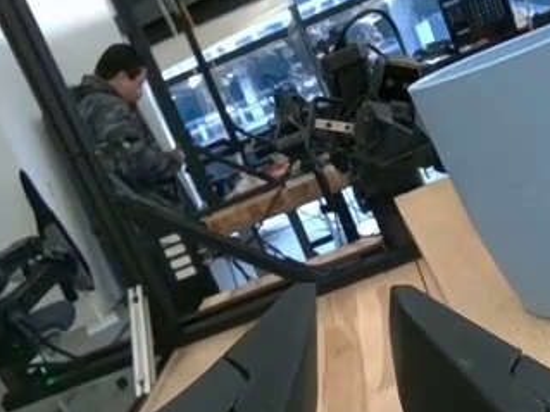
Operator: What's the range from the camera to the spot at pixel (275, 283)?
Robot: Its depth is about 0.847 meters.
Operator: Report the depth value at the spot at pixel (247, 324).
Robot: Roughly 0.786 meters from the viewpoint.
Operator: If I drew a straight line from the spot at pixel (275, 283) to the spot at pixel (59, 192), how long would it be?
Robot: Best guess: 3.360 meters.
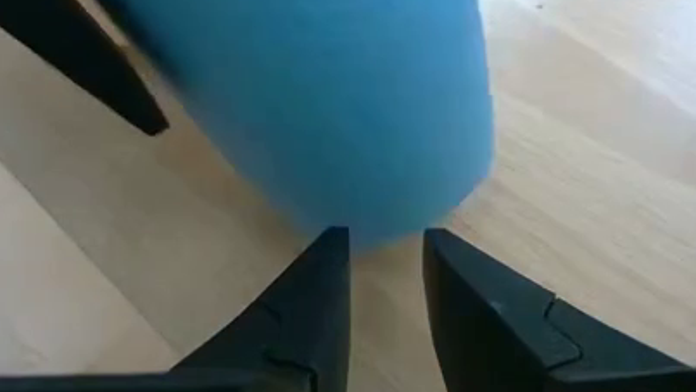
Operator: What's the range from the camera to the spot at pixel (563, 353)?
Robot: Its depth is about 0.064 meters.
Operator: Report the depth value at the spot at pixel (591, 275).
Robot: Roughly 0.136 meters from the viewpoint.
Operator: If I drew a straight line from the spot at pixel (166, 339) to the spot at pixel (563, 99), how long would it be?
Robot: Best guess: 0.128 meters.
